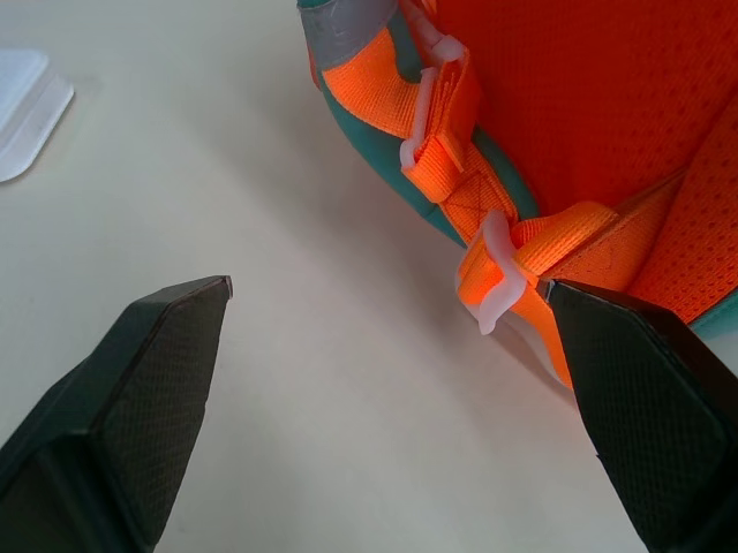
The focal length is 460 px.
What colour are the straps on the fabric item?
Bright orange.
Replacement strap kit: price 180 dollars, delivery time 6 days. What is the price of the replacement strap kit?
The replacement strap kit costs 180 dollars.
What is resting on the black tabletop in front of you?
The surface is pale, not black.
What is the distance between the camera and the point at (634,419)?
70 mm
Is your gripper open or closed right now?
It is open.
